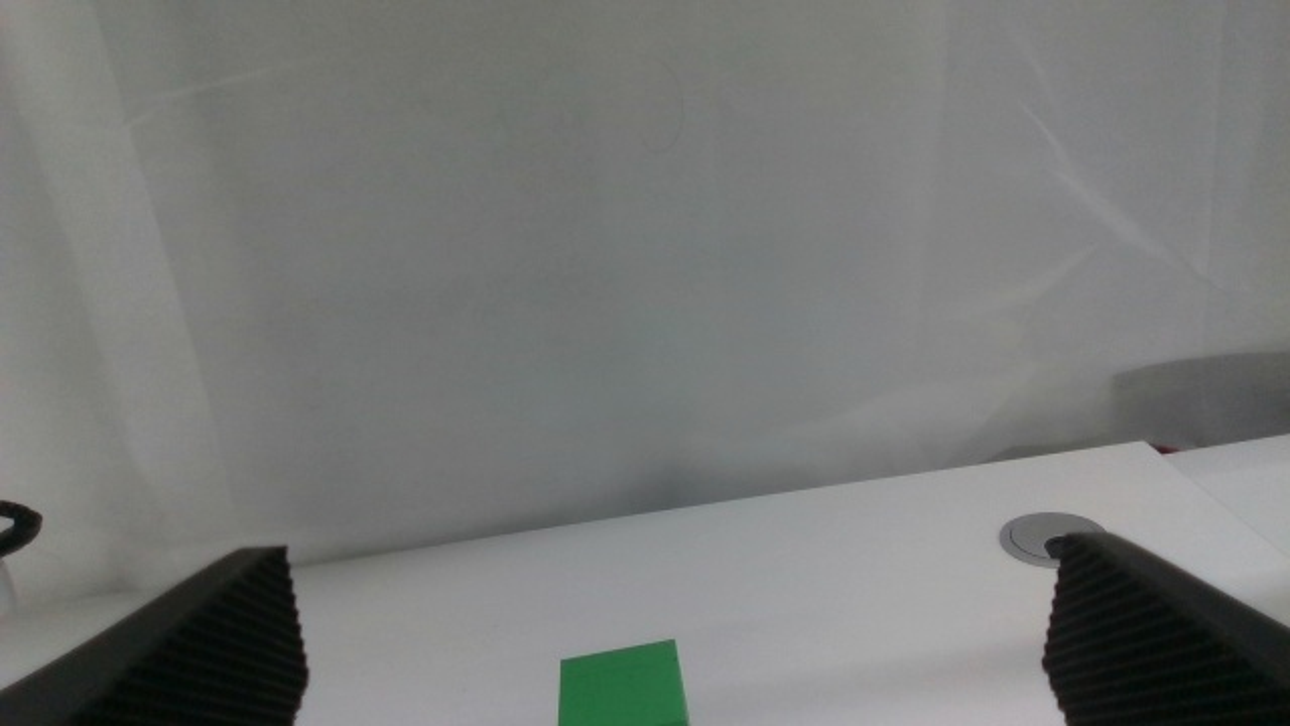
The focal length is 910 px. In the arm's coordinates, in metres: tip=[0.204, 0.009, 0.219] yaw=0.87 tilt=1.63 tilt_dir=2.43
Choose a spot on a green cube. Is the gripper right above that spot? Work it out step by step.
Green cube: at (619, 684)
Going straight down, the gripper lands: below the picture
Error right in the picture ≈ -0.041 m
Error up in the picture ≈ 0.224 m
Picture right, in the arm's axes = (cos(yaw), sin(yaw)) = (cos(0.87), sin(0.87)) = (0.645, 0.764)
Picture up, in the arm's axes = (-sin(yaw), cos(yaw)) = (-0.764, 0.645)
Move = error right · picture right + error up · picture up = -0.041 · (0.645, 0.764) + 0.224 · (-0.764, 0.645) = (-0.198, 0.113) m
New position = tip + move = (0.204, 0.009) + (-0.198, 0.113) = (0.006, 0.122) m
Distance to move = √((-0.198)² + 0.113²) = 0.228 m
Lined up (within 0.02 m)? 0.228 ≥ 0.02, so no
